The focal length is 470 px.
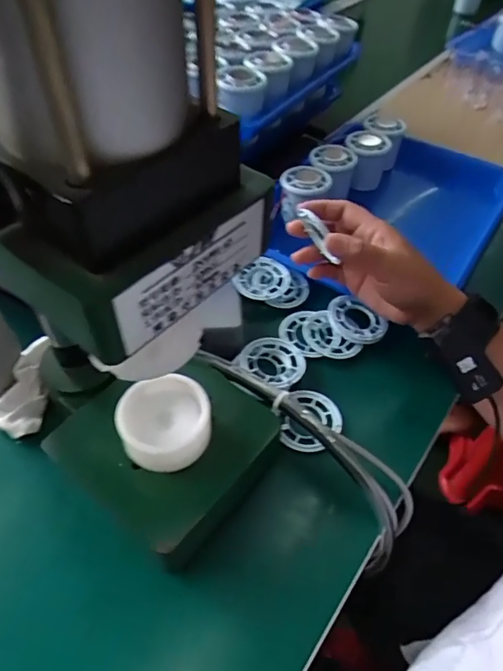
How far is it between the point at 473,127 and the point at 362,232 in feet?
2.317

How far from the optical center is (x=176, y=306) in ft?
0.587

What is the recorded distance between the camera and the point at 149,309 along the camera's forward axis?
0.166 meters

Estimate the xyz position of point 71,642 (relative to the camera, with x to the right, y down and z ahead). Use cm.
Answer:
(-12.4, 21.1, 32.4)

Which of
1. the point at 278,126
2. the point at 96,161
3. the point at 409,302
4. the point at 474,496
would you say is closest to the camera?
the point at 96,161

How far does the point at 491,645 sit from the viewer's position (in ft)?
0.916

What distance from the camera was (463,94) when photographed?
0.887m

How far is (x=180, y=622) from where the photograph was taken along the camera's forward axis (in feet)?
1.127

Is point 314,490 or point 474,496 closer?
point 314,490

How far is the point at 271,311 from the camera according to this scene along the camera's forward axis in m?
0.481

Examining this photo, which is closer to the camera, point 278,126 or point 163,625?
point 163,625

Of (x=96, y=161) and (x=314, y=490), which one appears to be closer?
(x=96, y=161)

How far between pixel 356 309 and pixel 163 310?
330mm

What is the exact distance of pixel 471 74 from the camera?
87.5cm

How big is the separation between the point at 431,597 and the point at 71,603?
13.64 inches

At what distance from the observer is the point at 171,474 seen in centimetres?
32.1

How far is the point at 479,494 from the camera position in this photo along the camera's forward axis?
42.97 inches

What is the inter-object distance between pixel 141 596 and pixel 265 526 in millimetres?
104

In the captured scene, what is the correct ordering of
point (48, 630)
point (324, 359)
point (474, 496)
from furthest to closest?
point (474, 496) > point (324, 359) > point (48, 630)

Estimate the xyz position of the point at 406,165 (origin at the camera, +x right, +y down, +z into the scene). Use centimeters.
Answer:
(22.4, -24.5, 67.8)

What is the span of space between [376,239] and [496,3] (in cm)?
206.2

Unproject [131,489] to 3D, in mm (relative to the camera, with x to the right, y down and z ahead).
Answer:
(-80, 102, 312)

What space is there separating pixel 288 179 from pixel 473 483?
3.047 feet
